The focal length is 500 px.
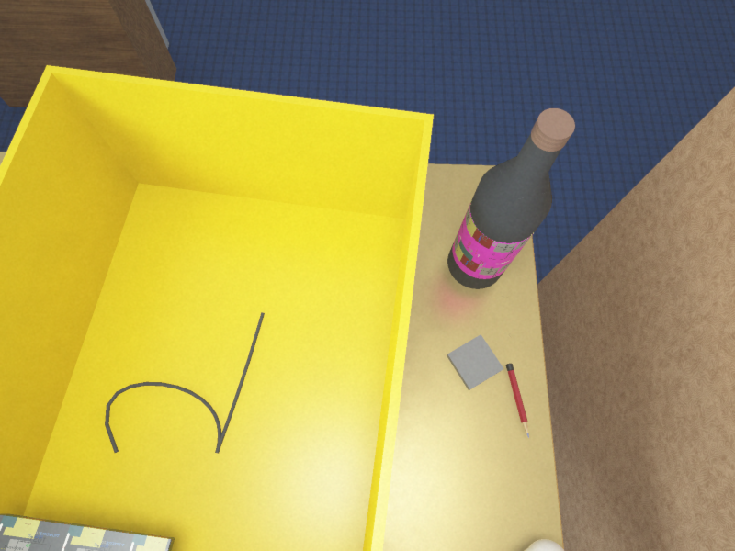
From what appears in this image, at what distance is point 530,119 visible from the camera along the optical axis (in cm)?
171.4

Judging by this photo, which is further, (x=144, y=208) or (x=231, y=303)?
(x=144, y=208)

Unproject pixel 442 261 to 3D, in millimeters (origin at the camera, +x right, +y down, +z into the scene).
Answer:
(102, -19, 688)

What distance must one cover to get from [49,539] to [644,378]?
78.7cm

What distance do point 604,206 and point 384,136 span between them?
1.30 m

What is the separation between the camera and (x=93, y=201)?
0.62 meters

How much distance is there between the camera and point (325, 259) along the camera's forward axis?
68.3cm

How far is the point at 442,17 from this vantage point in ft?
6.13

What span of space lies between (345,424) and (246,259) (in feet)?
0.83

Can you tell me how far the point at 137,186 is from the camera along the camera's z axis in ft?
2.35

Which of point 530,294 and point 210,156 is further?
point 530,294

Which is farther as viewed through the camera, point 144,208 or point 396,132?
point 144,208

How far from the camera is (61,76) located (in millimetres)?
520

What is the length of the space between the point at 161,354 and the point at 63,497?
0.19 meters

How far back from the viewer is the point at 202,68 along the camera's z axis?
5.799ft

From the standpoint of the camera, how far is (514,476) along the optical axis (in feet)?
1.95

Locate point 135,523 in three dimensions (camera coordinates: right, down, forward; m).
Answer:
(-0.261, 0.279, 0.567)
